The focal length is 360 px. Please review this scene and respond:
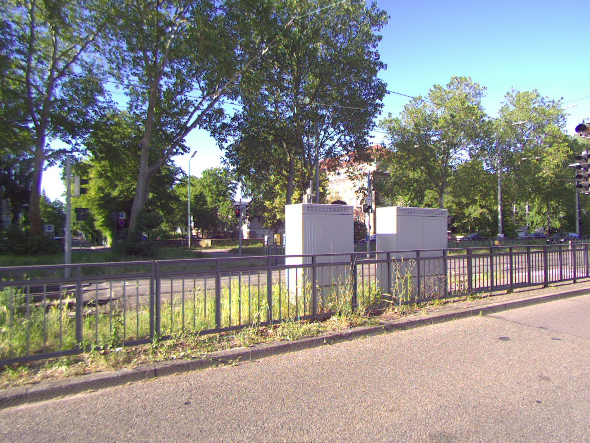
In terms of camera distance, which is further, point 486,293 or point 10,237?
point 10,237

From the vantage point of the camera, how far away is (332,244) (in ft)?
18.6

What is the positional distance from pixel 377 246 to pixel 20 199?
1839 inches

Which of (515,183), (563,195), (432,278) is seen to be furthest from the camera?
(563,195)

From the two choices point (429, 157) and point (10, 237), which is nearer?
point (10, 237)

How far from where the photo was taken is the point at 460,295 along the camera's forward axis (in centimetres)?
681

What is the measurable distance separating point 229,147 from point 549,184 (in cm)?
4559

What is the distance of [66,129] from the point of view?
21669mm

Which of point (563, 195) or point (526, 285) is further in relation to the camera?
point (563, 195)

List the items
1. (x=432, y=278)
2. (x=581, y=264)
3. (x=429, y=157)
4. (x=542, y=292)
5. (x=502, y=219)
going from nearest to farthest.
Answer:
(x=432, y=278)
(x=542, y=292)
(x=581, y=264)
(x=429, y=157)
(x=502, y=219)

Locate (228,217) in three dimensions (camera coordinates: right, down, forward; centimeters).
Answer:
(-1178, -72, 6381)

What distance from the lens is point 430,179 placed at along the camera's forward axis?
1584 inches

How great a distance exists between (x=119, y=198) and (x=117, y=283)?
111ft

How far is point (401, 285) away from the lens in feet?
21.1

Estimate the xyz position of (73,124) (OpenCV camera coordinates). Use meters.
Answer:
(-12.93, -5.38, 21.16)

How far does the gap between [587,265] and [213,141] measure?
19.2 m

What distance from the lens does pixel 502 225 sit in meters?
41.1

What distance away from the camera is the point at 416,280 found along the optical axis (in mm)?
6352

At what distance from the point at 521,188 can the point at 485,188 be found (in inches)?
170

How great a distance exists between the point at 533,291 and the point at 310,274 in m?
5.27

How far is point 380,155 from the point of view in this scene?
3966 cm

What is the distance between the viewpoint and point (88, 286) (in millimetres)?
9188

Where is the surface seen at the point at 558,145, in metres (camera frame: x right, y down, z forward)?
(29.54, -8.16, 40.82)
